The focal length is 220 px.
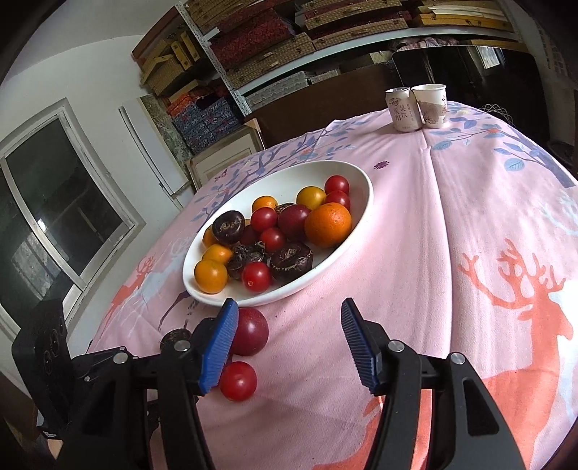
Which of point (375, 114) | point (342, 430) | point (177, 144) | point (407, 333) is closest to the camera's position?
point (342, 430)

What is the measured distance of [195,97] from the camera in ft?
4.179

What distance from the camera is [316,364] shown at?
0.143 meters

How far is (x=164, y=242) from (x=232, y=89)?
1123 millimetres

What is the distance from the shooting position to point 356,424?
98 millimetres

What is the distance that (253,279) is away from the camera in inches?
7.78

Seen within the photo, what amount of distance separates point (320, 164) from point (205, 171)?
4.499 ft

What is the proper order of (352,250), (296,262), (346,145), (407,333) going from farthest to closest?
(346,145)
(352,250)
(296,262)
(407,333)

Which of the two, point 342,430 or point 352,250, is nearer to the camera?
point 342,430

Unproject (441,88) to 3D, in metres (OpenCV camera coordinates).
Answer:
(0.275, -0.287, 0.256)

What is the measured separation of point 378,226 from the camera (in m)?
0.217

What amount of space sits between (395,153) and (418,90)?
159mm

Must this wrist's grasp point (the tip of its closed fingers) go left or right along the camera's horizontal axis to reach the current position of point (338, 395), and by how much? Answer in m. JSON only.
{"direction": "right", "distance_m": 0.029}

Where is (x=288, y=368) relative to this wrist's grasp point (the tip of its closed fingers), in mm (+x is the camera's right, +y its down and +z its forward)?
(-3, 55, 21)

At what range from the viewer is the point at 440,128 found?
310mm

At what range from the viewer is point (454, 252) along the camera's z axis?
0.483 feet

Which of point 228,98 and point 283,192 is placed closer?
point 283,192

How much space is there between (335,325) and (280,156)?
0.505 meters

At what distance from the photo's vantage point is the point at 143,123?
115.9 cm

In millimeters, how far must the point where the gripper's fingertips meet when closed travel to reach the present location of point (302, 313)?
60

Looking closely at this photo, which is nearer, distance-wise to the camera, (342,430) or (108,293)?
(342,430)

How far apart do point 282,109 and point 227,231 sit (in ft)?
3.805

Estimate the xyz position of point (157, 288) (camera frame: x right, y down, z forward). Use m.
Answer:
(-0.240, 0.075, 0.345)

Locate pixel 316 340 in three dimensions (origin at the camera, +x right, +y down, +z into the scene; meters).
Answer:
(0.019, 0.072, 0.160)

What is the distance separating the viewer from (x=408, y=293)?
14.9 centimetres

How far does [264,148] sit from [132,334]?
120.2 cm

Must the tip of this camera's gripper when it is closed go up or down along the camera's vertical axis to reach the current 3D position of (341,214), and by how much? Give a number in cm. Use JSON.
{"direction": "up", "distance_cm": 6.5}
